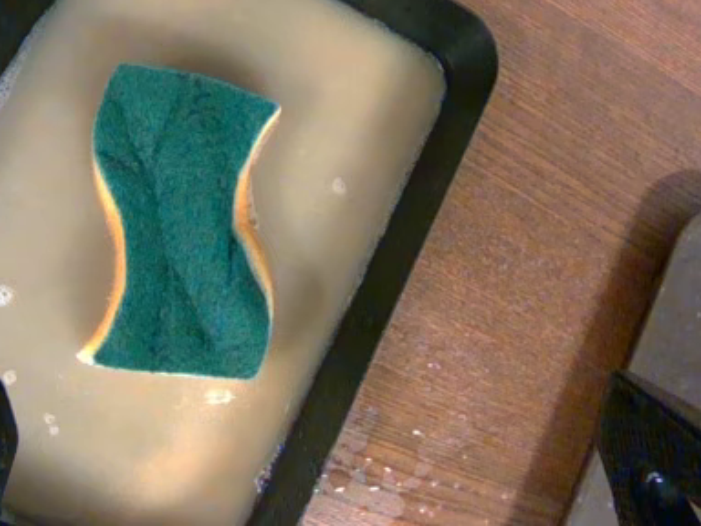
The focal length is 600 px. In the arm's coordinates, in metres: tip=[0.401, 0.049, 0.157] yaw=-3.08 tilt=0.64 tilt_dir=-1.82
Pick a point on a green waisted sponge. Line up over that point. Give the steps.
Green waisted sponge: pixel (181, 126)
Where the gripper would land: (226, 339)
Offset right in the image ≈ -0.019 m
Offset up in the image ≈ 0.080 m
Image right, in the arm's axes = (cos(yaw), sin(yaw)) = (cos(-3.08), sin(-3.08)) = (-0.998, -0.062)
Image up, in the arm's axes = (-sin(yaw), cos(yaw)) = (0.062, -0.998)
Move = offset right × image right + offset up × image up = -0.019 × (-0.998, -0.062) + 0.080 × (0.062, -0.998) = (0.024, -0.079) m
New position = tip + move = (0.401, 0.049) + (0.024, -0.079) = (0.425, -0.030) m
Distance to move = √(0.024² + (-0.079)²) = 0.083 m
Lined up before moving (within 0.02 m)? 0.083 ≥ 0.02, so no
